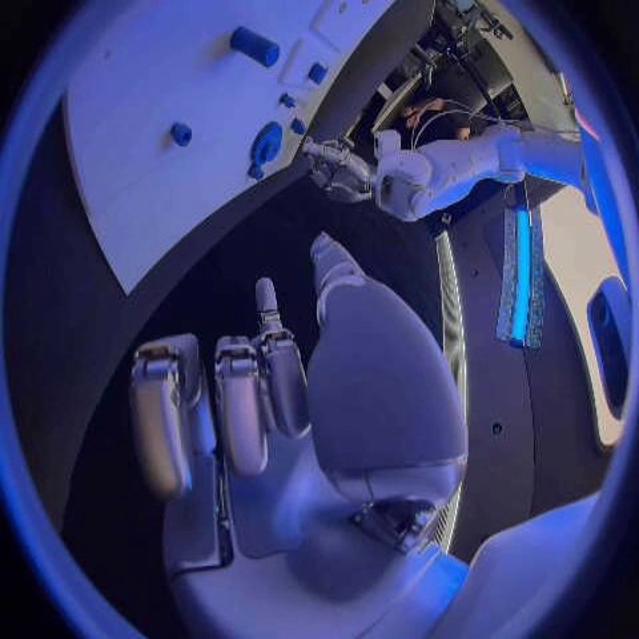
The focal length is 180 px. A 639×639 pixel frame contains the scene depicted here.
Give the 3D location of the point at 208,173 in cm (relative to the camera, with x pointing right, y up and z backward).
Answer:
(-12.8, 14.0, -16.7)

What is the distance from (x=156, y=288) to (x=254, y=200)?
0.860 ft

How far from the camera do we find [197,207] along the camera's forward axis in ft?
0.629

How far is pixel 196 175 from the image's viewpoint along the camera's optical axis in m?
0.151

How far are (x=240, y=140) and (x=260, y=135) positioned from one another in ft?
0.125

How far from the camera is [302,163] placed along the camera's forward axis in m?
0.461

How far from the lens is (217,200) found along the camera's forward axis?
0.225 metres

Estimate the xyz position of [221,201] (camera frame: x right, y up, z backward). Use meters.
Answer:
(-0.146, 0.148, -0.238)

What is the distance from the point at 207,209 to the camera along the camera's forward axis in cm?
21.6

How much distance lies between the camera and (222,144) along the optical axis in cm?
15.4

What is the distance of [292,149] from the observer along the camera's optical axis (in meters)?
0.324

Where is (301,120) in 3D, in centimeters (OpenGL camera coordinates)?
(-2.4, 29.8, -25.8)

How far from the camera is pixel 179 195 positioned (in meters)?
0.145

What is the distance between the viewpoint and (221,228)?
314 millimetres
